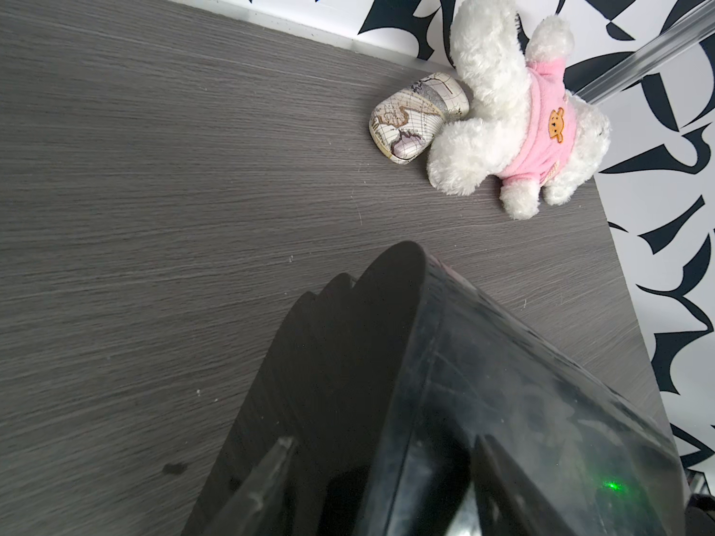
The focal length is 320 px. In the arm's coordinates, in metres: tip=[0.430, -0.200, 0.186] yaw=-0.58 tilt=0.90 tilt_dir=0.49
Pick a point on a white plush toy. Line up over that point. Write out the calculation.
White plush toy: pixel (535, 138)
Going straight down, the gripper lands at: (380, 456)
Offset right in the image ≈ 0.281 m
Offset up in the image ≈ 0.283 m
Image right, in the arm's axes = (cos(yaw), sin(yaw)) = (cos(-0.58), sin(-0.58)) = (0.836, -0.548)
Image up, in the arm's axes = (-sin(yaw), cos(yaw)) = (0.548, 0.836)
Move = offset right × image right + offset up × image up = 0.281 × (0.836, -0.548) + 0.283 × (0.548, 0.836) = (0.390, 0.083) m
Goal = tip + move = (0.430, -0.200) + (0.390, 0.083) = (0.820, -0.117) m
Length of the move = √(0.390² + 0.083²) = 0.399 m
Lined up to begin with (within 0.02 m)? 0.399 ≥ 0.02, so no
